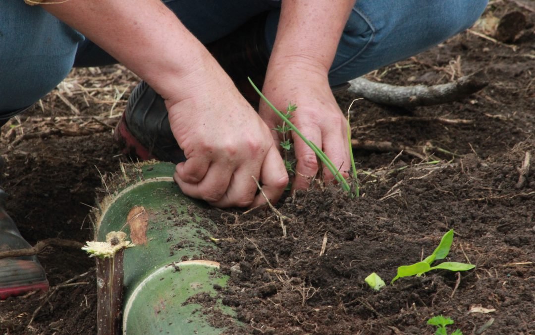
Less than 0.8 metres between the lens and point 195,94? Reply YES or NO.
NO
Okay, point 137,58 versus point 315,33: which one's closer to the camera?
point 137,58
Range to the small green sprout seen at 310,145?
roughly 1.086 metres
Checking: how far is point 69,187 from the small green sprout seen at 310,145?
roughly 0.579 metres
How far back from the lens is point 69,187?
roughly 1.508 metres
